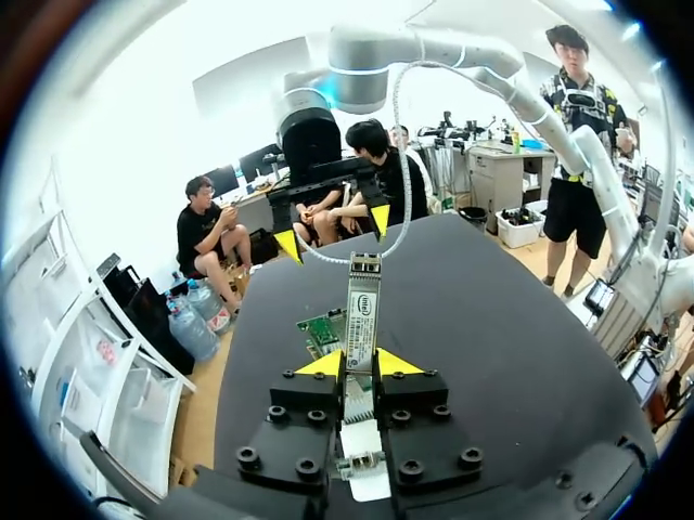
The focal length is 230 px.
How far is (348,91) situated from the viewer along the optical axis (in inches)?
11.24

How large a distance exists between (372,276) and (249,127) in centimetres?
308.1

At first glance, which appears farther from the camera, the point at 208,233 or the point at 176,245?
the point at 176,245

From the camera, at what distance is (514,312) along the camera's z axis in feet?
1.113

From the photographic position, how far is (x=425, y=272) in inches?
19.48

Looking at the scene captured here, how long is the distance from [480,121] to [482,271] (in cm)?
289.5

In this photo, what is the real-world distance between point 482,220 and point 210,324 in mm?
2312

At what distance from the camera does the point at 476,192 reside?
183.6 centimetres

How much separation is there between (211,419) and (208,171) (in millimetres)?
2737

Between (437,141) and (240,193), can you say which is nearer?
(437,141)

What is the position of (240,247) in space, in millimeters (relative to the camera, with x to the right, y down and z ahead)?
(-1073, -159, 1882)

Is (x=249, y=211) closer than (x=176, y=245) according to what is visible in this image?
No

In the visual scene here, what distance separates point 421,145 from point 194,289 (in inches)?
103.04

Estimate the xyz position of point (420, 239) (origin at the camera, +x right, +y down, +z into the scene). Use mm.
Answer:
(170, -69, 607)

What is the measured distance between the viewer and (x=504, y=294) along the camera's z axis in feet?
1.249

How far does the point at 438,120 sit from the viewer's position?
2.322m

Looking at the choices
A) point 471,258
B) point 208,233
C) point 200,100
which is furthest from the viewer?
point 200,100

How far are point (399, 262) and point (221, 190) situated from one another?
276.3 cm

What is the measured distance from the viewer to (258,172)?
2.357 meters

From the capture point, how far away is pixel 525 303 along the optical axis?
345 millimetres

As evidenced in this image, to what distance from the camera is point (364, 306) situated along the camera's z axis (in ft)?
0.319

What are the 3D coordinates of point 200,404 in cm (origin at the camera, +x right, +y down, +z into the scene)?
(-103.1, 91.3, 101.1)

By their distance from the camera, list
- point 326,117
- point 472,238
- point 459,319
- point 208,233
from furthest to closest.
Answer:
point 208,233 > point 472,238 > point 459,319 > point 326,117
